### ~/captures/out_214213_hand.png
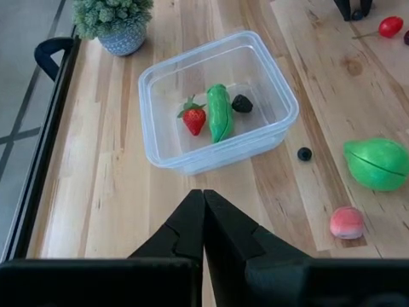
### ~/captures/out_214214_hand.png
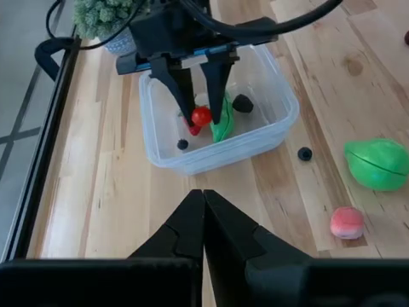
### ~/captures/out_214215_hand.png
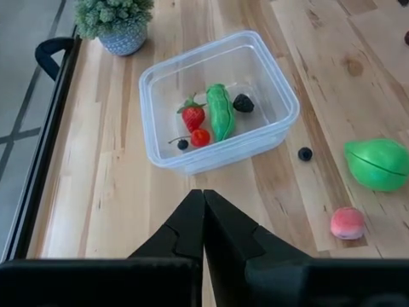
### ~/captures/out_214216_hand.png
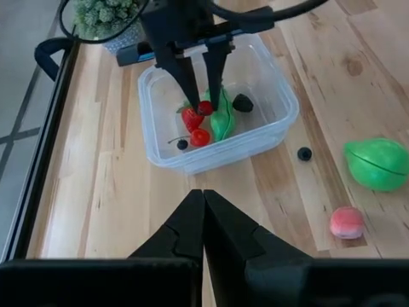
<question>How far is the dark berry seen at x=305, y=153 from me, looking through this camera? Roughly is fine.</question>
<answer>32 cm.</answer>
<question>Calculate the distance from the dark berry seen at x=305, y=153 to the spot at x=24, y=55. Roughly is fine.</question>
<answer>330 cm.</answer>
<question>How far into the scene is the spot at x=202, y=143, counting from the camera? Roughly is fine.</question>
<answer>36 cm.</answer>
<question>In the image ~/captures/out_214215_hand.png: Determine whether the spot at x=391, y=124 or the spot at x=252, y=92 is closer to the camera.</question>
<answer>The spot at x=391, y=124.</answer>
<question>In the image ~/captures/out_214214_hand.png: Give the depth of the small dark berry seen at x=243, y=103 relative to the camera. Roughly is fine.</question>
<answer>37 cm.</answer>
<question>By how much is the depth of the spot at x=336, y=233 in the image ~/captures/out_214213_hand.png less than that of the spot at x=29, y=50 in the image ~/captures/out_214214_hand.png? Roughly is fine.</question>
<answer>250 cm.</answer>
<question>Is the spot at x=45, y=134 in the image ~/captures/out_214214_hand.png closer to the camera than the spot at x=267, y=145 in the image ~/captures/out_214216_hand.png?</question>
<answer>No.</answer>
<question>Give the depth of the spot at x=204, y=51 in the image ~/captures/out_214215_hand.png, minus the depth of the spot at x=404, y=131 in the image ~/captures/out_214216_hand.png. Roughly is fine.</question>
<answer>6 cm.</answer>
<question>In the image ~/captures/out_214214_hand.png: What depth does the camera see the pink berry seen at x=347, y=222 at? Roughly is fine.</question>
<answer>26 cm.</answer>
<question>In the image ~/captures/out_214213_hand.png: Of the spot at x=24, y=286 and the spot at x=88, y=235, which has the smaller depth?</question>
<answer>The spot at x=24, y=286.</answer>
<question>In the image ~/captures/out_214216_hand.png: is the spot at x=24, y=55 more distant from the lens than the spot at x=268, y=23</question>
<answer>Yes.</answer>
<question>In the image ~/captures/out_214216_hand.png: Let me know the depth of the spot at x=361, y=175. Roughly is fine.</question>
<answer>27 cm.</answer>
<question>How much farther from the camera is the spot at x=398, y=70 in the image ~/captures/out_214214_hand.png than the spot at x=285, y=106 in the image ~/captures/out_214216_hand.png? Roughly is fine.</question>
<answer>5 cm.</answer>
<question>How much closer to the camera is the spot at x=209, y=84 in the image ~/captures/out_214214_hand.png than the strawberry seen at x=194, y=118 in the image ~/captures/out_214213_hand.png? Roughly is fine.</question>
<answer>6 cm.</answer>
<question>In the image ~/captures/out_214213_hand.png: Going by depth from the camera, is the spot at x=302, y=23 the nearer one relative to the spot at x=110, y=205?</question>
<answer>No.</answer>
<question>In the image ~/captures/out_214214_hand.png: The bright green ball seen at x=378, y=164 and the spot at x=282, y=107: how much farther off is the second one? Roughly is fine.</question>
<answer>5 cm.</answer>
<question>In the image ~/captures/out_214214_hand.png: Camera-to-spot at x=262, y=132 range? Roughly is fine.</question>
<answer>28 cm.</answer>
